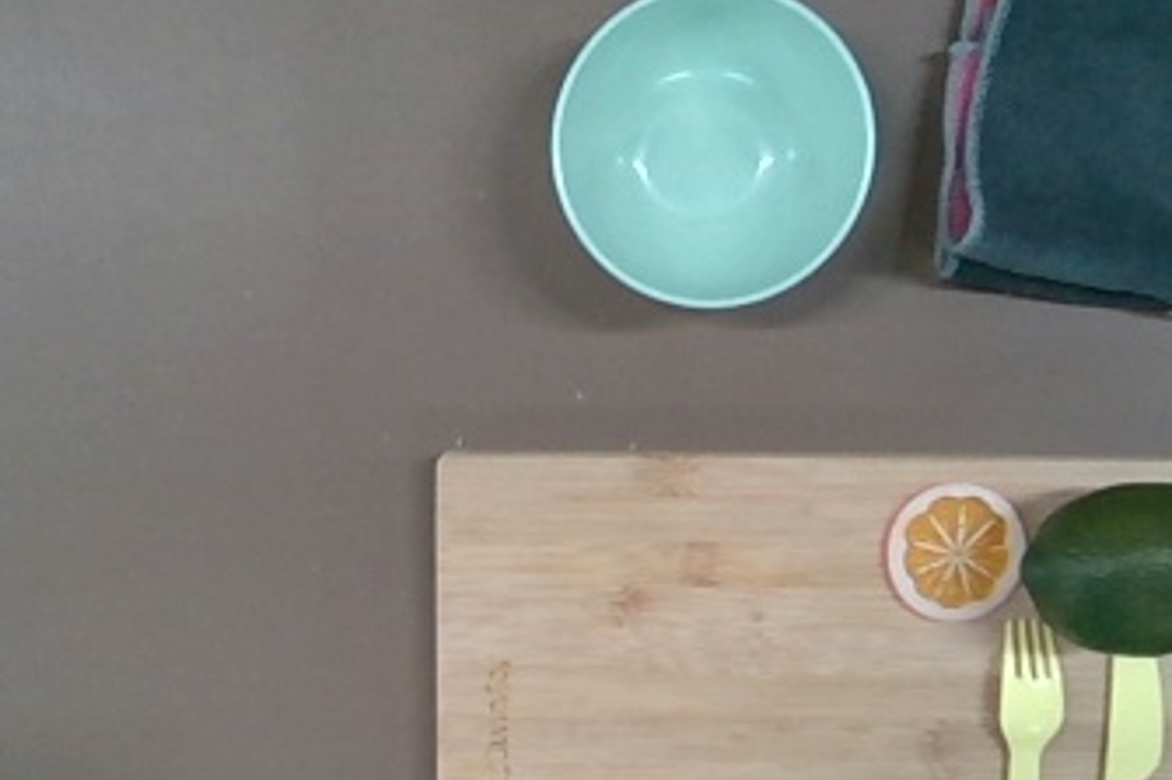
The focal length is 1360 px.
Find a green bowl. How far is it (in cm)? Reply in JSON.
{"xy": [711, 113], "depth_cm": 53.7}
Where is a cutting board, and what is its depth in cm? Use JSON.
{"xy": [711, 750], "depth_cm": 57.4}
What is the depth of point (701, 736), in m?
0.57
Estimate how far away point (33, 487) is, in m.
0.59
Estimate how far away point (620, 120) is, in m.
0.53
